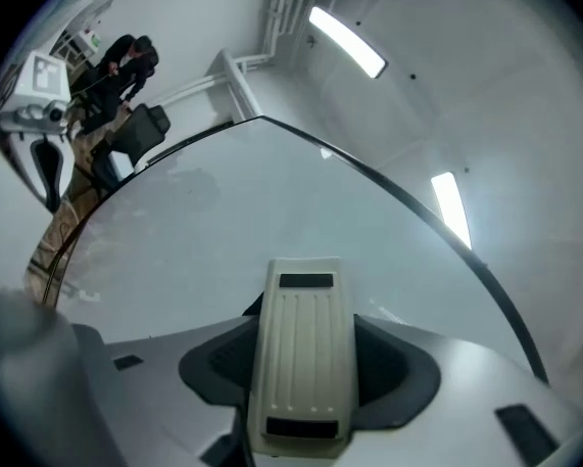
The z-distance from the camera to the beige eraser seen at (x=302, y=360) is 6.3 cm.
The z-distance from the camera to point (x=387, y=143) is 144.6 cm.
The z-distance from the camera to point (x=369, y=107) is 141.8 cm.
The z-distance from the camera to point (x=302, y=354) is 6.5 cm.
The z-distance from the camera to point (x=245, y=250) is 14.9 cm.
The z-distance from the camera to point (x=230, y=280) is 12.6 cm.
